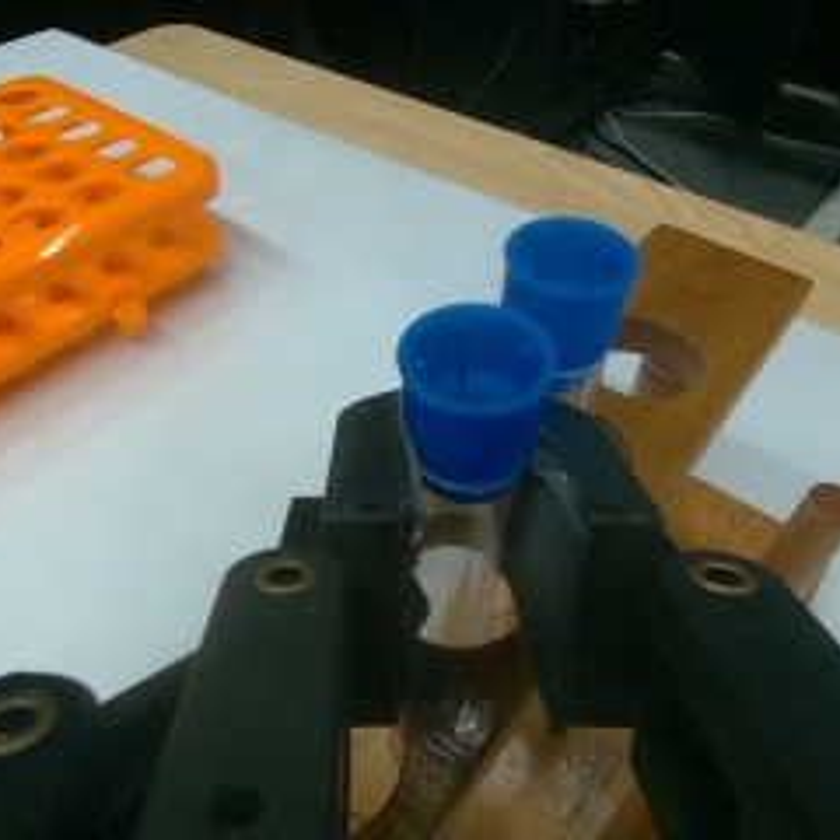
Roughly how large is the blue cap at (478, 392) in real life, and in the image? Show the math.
True span ≈ 2.0 cm
Endpoints: (469, 307), (490, 495)
Span in the image = √((490 − 469)² + (495 − 307)²) = 189 px
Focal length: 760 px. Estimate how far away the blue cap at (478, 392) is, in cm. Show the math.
Distance = focal length × true span / span in the image = 760 × 2.0 / 189 = 8.0 cm
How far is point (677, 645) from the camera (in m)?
0.07
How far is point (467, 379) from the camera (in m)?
0.08
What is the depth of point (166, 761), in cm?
5.0
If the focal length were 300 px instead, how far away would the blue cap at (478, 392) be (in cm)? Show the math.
Distance = focal length × true span / span in the image = 300 × 2.0 / 189 = 3.2 cm
